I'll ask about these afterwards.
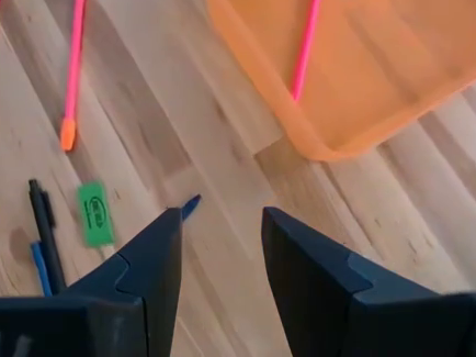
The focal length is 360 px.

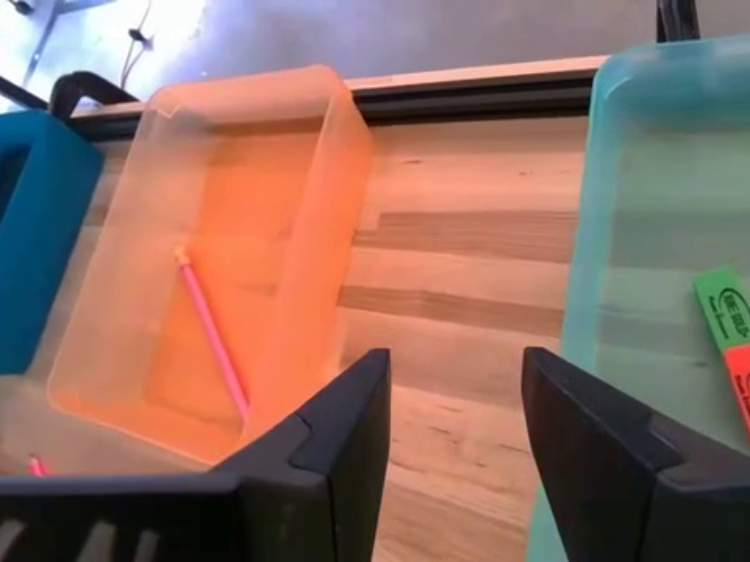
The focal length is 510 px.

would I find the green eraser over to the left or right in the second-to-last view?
Left
